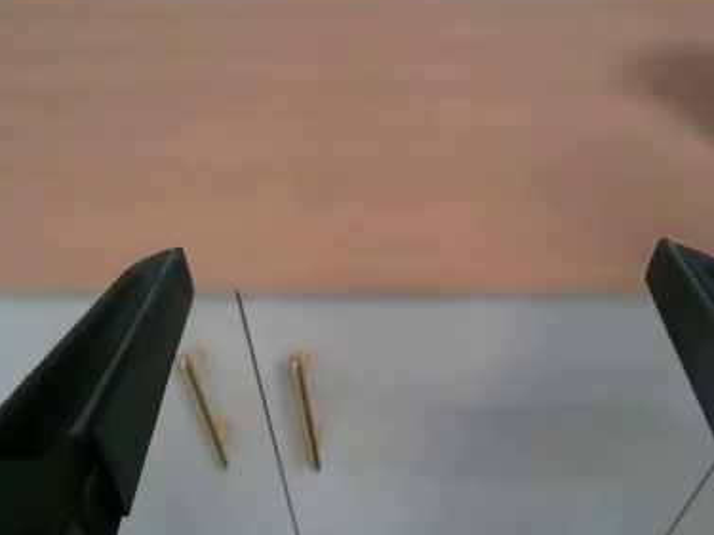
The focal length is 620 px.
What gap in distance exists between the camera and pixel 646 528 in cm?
66.7

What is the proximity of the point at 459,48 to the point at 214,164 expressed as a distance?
0.994 feet

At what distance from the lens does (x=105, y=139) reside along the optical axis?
1.713ft

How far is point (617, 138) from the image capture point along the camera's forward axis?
1.641 feet

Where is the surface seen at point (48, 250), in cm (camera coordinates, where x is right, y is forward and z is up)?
(-20.5, 41.6, 1.1)

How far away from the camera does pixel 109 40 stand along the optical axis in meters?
0.684

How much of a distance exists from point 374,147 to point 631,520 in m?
0.495

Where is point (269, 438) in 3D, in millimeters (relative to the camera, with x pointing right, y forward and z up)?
(-77, 535, -149)

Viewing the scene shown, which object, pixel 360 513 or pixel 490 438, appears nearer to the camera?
pixel 490 438

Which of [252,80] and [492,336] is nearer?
[492,336]

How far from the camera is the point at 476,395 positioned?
47.7 centimetres

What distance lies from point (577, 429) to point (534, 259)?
0.666 ft

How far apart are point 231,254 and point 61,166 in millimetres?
187

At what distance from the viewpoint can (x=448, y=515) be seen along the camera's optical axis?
65.0 cm

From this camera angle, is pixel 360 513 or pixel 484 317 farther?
pixel 360 513

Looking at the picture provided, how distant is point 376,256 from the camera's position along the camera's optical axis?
0.397m

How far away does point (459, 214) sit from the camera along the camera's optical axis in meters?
0.426
